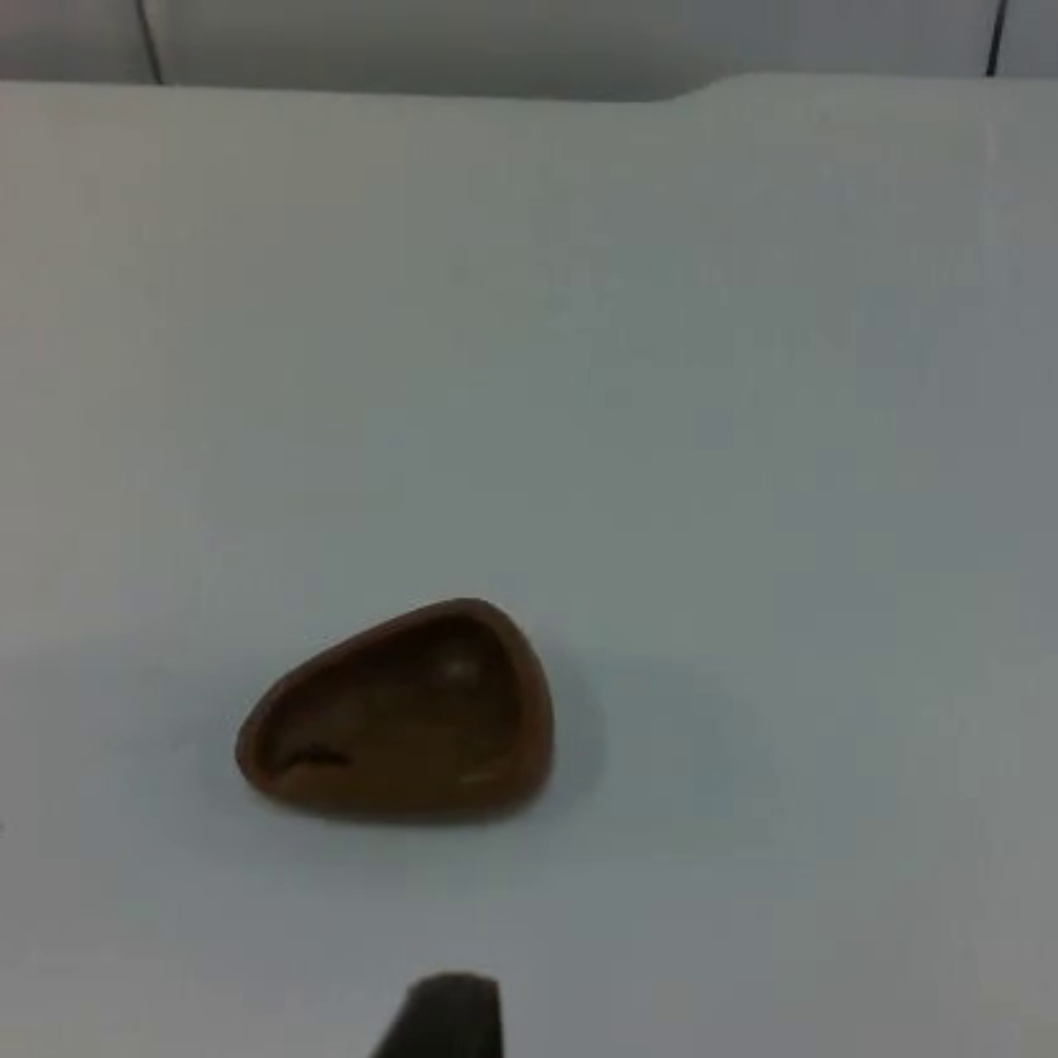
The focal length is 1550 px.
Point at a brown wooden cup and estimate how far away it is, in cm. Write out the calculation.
Location: (405, 714)
Endpoints: (251, 710), (553, 710)
Size in the image = 553 - 251 = 302 px
Actual size: about 9.1 cm
Depth = focal length * actual size / size in the image = 1550 * 9.1 / 302 = 46.7 cm
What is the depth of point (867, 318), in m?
0.60
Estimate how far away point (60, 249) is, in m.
0.66
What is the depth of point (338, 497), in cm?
55.2
